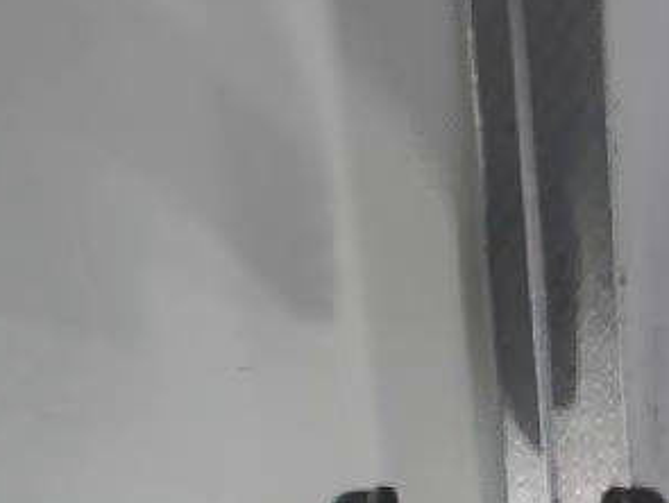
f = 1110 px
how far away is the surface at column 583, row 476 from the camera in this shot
6.0 inches.
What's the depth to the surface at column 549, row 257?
5.8 inches.
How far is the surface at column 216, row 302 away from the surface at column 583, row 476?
2.2 inches.
